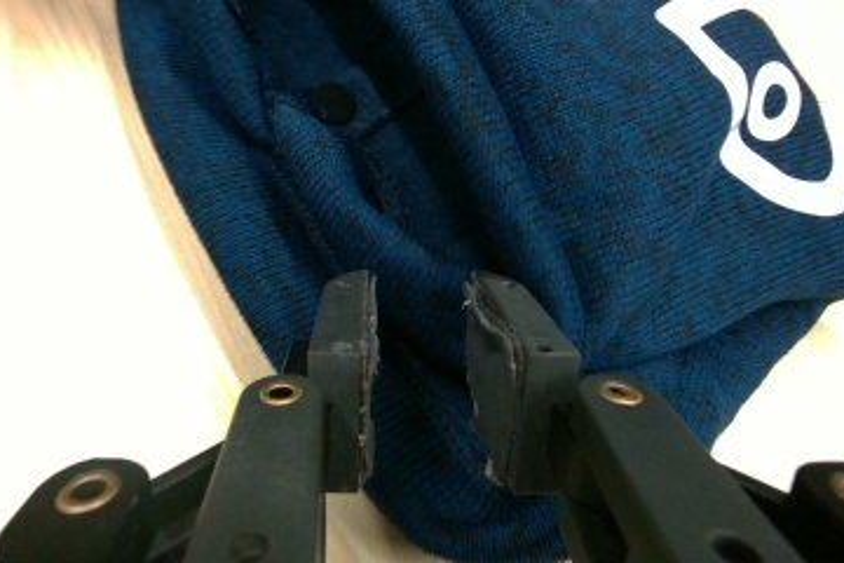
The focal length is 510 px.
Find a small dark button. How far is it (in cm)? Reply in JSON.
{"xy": [334, 99], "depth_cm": 13.5}
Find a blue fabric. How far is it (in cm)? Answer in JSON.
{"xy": [584, 177], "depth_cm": 11.1}
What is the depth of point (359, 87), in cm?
13.6
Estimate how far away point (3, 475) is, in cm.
10.3
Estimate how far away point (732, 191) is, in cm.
12.7
